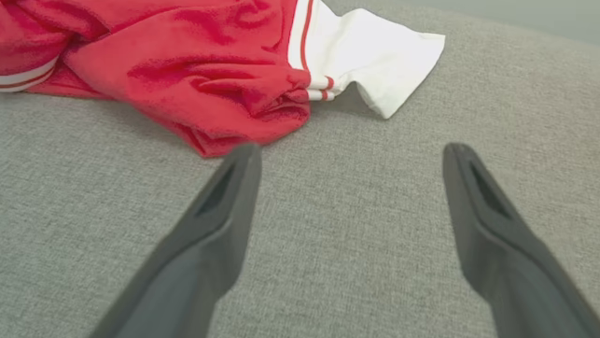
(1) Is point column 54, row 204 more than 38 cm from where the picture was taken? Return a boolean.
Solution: False
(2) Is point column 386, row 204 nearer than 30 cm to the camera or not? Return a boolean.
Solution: True
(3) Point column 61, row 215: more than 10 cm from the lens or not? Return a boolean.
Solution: True
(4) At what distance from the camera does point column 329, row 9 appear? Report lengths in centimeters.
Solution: 35.6
